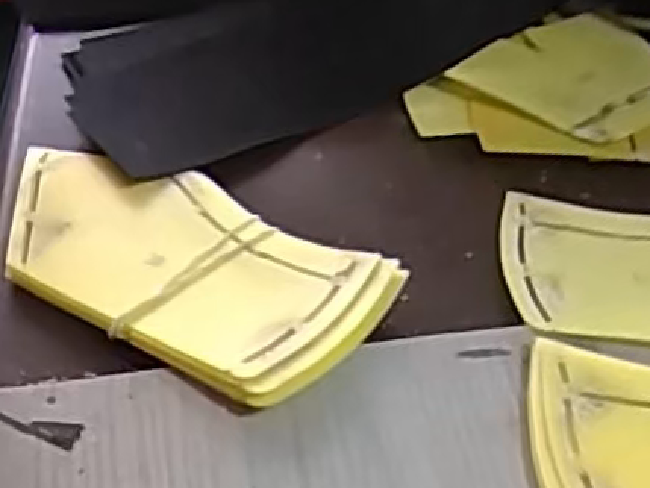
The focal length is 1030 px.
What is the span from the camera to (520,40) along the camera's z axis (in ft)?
1.58

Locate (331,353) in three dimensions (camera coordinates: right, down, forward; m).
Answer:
(0.001, 0.035, 0.330)

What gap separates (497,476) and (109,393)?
119 millimetres

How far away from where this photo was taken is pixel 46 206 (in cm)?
36.8

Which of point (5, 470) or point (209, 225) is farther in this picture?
point (209, 225)

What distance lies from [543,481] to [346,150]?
16.6 centimetres

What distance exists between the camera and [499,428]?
1.054ft

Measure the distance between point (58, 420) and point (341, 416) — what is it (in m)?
0.09

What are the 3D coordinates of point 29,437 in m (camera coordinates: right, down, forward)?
(-0.088, 0.058, 0.302)

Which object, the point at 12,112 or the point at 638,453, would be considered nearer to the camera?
the point at 638,453

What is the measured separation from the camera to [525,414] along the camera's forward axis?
32.5 centimetres

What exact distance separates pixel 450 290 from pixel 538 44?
16.5 centimetres

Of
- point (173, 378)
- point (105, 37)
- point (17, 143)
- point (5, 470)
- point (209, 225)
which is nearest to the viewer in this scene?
point (5, 470)

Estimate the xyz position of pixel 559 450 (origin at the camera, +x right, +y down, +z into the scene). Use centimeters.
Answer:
(6.8, 6.1, 31.3)

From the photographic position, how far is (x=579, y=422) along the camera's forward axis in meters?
0.32

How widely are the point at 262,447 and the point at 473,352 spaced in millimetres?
79

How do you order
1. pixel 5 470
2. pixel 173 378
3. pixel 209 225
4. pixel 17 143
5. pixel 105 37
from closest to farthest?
pixel 5 470
pixel 173 378
pixel 209 225
pixel 17 143
pixel 105 37

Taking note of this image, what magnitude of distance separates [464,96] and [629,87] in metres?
0.07

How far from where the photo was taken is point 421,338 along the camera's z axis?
34.5 cm

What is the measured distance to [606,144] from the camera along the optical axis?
0.43 m

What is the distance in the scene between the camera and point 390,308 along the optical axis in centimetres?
34.9

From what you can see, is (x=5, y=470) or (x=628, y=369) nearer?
(x=5, y=470)

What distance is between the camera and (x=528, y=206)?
0.40m
